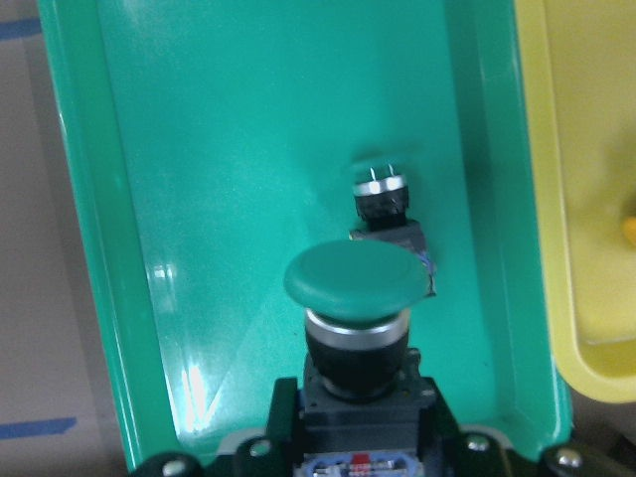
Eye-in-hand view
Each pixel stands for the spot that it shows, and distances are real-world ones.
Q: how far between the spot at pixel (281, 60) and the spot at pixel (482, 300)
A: 7 inches
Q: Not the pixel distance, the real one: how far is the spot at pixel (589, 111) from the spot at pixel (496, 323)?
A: 5 inches
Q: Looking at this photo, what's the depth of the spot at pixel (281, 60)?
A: 10 inches
